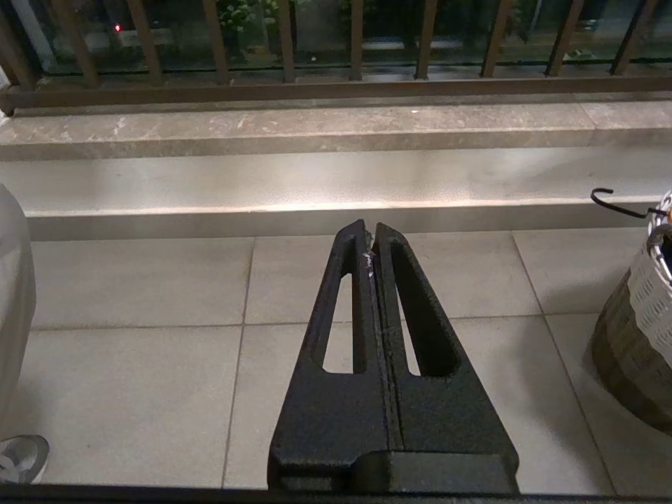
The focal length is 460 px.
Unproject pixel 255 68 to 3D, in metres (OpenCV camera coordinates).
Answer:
(-0.155, -0.355, 0.888)

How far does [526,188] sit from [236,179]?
0.614 m

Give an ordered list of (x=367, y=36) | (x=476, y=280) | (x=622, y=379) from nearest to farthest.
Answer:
(x=622, y=379)
(x=367, y=36)
(x=476, y=280)

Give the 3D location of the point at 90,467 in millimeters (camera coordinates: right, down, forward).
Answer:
(-393, 345, 723)

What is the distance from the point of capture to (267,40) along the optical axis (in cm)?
85.0

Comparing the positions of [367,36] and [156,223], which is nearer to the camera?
[367,36]

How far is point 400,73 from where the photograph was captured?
89.3 centimetres

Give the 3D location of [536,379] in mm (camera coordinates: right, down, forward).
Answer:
(353, 224, 813)

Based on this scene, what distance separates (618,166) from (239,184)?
782mm

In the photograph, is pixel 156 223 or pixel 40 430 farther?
pixel 156 223

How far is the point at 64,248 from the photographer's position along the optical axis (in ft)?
3.379

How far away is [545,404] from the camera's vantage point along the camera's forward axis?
78.1 centimetres

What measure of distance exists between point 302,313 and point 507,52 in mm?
638

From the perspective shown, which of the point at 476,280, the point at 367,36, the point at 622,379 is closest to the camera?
the point at 622,379

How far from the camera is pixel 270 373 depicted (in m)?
0.827

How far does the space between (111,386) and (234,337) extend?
23.1cm

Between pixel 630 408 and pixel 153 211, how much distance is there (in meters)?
0.975

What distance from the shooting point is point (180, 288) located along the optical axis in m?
0.955

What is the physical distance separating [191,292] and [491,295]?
2.006 feet

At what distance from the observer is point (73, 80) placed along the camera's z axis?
903 millimetres

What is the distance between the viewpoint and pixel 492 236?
1.038m

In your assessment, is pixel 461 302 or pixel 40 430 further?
pixel 461 302

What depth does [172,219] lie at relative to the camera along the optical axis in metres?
1.007
